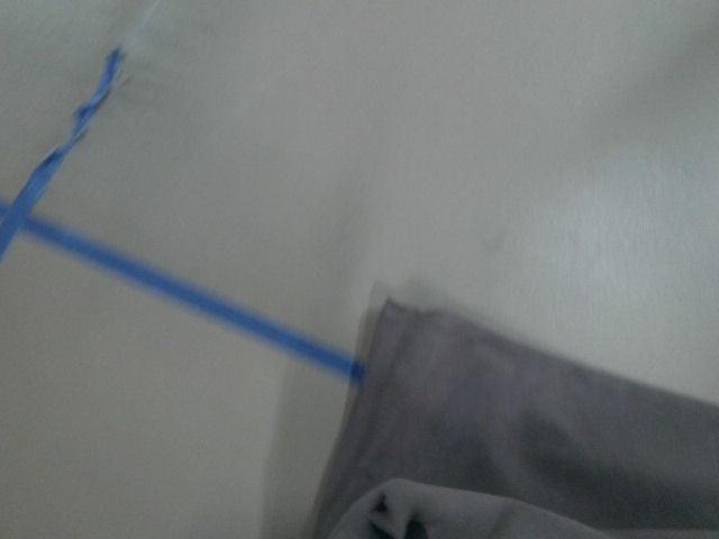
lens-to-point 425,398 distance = 26 cm.
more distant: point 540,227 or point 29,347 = Point 540,227.
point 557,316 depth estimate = 27 cm.
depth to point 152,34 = 28 cm.
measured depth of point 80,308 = 25 cm.
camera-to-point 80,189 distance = 26 cm.
